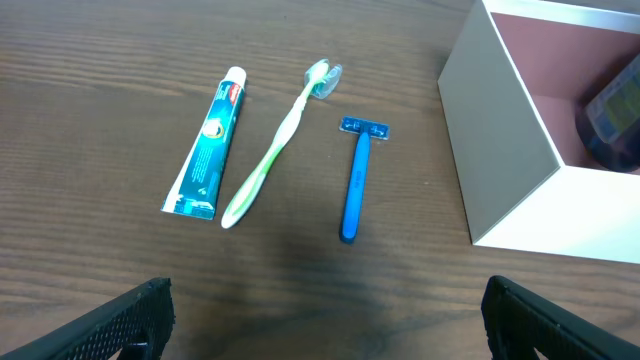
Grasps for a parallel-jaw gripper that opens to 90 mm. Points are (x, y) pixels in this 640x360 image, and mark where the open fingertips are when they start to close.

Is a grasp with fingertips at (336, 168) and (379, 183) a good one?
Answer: Yes

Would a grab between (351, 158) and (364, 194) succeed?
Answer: No

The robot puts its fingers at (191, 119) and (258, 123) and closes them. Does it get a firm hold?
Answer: Yes

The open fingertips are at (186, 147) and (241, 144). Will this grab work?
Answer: Yes

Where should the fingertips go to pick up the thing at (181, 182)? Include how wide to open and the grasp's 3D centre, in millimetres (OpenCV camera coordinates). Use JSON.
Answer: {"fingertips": [[191, 133], [246, 138]], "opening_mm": 44, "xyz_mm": [-83, -36, 261]}

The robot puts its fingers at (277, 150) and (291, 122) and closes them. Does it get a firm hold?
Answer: No

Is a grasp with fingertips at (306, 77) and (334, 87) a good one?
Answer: No

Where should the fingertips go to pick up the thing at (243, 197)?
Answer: [[267, 128], [303, 143]]

